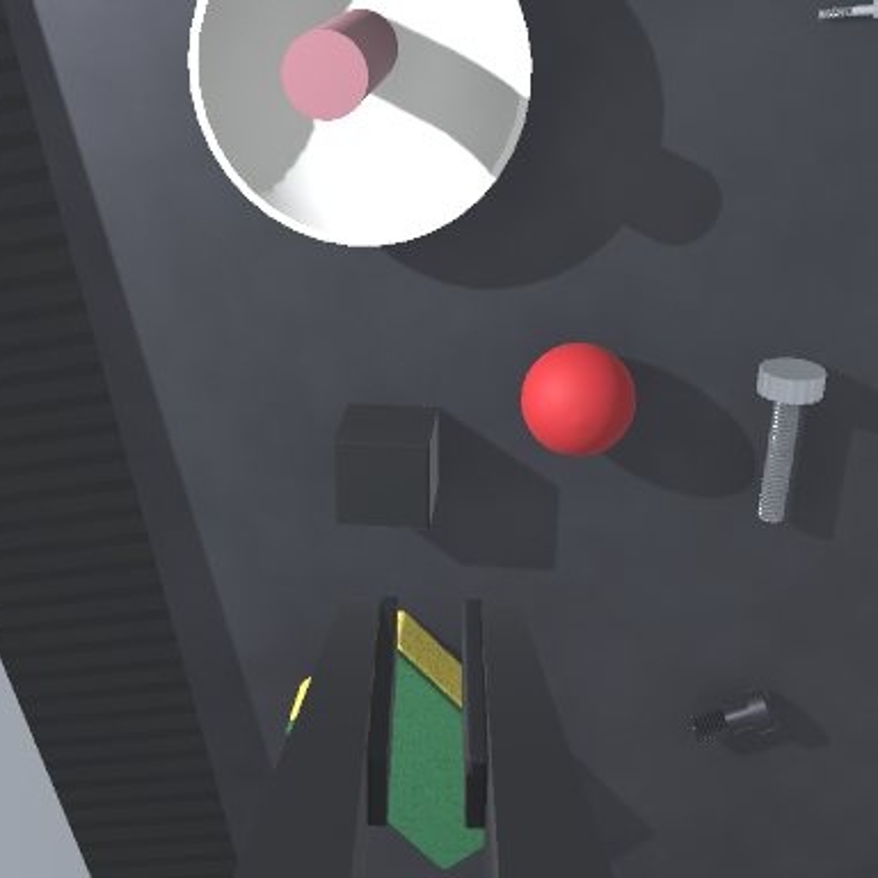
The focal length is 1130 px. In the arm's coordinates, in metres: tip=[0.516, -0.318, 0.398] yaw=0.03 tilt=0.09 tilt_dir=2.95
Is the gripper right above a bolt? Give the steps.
Bolt: pixel (853, 10)
Spot straight below the gripper: (508, 153)
Gap right in the image ≈ 0.113 m
Gap up in the image ≈ 0.051 m
Image right, in the arm's axes = (cos(yaw), sin(yaw)) = (cos(0.03), sin(0.03)) = (1.000, 0.030)
Image up, in the arm's axes = (-sin(yaw), cos(yaw)) = (-0.030, 1.000)
Move = gap right · image right + gap up · image up = 0.113 · (1.000, 0.030) + 0.051 · (-0.030, 1.000) = (0.111, 0.054) m
New position = tip + move = (0.516, -0.318) + (0.111, 0.054) = (0.627, -0.264) m
Length of the move = √(0.111² + 0.054²) = 0.123 m
Lined up (within 0.02 m)? 0.123 ≥ 0.02, so no
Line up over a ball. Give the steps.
Ball: pixel (579, 398)
Spot straight below the gripper: (508, 153)
Gap right in the image ≈ 0.031 m
Gap up in the image ≈ -0.078 m
Image right, in the arm's axes = (cos(yaw), sin(yaw)) = (cos(0.03), sin(0.03)) = (1.000, 0.030)
Image up, in the arm's axes = (-sin(yaw), cos(yaw)) = (-0.030, 1.000)
Move = gap right · image right + gap up · image up = 0.031 · (1.000, 0.030) + (-0.078) · (-0.030, 1.000) = (0.033, -0.077) m
New position = tip + move = (0.516, -0.318) + (0.033, -0.077) = (0.549, -0.395) m
Length of the move = √(0.033² + (-0.077)²) = 0.084 m
Already lined up (within 0.02 m)? 0.084 ≥ 0.02, so no
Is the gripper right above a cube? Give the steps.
Cube: pixel (385, 465)
Spot straight below the gripper: (508, 153)
Gap right in the image ≈ -0.041 m
Gap up in the image ≈ -0.112 m
Image right, in the arm's axes = (cos(yaw), sin(yaw)) = (cos(0.03), sin(0.03)) = (1.000, 0.030)
Image up, in the arm's axes = (-sin(yaw), cos(yaw)) = (-0.030, 1.000)
Move = gap right · image right + gap up · image up = -0.041 · (1.000, 0.030) + (-0.112) · (-0.030, 1.000) = (-0.038, -0.113) m
New position = tip + move = (0.516, -0.318) + (-0.038, -0.113) = (0.478, -0.431) m
Length of the move = √((-0.038)² + (-0.113)²) = 0.119 m
Lined up (within 0.02 m)? 0.119 ≥ 0.02, so no
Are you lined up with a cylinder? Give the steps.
Cylinder: pixel (339, 65)
Spot straight below the gripper: (508, 153)
Gap right in the image ≈ -0.049 m
Gap up in the image ≈ 0.039 m
Image right, in the arm's axes = (cos(yaw), sin(yaw)) = (cos(0.03), sin(0.03)) = (1.000, 0.030)
Image up, in the arm's axes = (-sin(yaw), cos(yaw)) = (-0.030, 1.000)
Move = gap right · image right + gap up · image up = -0.049 · (1.000, 0.030) + 0.039 · (-0.030, 1.000) = (-0.050, 0.038) m
New position = tip + move = (0.516, -0.318) + (-0.050, 0.038) = (0.466, -0.280) m
Length of the move = √((-0.050)² + 0.038²) = 0.063 m
Lined up (within 0.02 m)? 0.063 ≥ 0.02, so no
